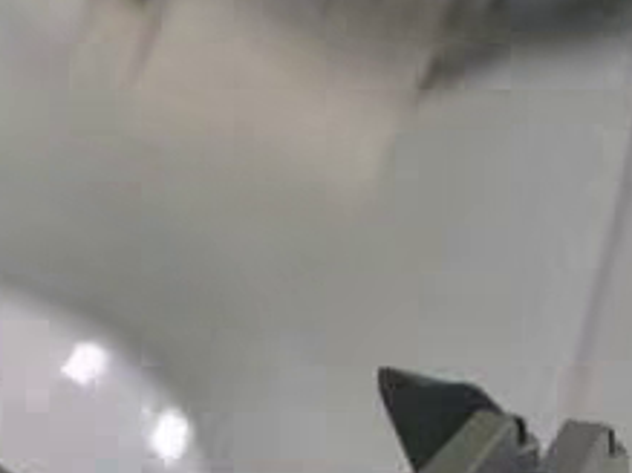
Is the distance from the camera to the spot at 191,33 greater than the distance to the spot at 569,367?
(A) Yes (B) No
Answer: (B)
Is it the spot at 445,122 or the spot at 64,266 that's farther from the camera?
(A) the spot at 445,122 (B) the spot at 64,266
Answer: (A)
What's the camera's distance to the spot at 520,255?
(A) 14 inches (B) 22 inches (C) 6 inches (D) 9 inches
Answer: (B)
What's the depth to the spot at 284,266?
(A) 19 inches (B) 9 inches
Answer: (A)
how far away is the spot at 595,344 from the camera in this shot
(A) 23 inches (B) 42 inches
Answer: (A)
